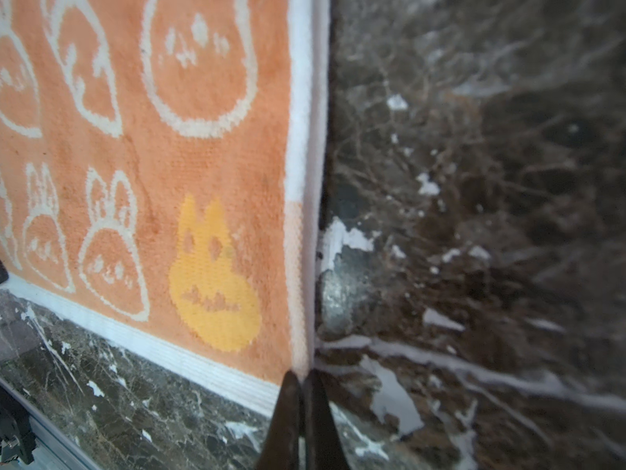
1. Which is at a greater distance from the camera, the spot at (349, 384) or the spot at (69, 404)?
The spot at (69, 404)
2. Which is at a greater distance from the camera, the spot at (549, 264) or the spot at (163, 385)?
The spot at (163, 385)
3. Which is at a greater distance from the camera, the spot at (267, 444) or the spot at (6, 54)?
The spot at (6, 54)
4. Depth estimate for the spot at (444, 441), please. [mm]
84 millimeters
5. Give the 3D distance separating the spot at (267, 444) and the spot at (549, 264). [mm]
77 millimeters
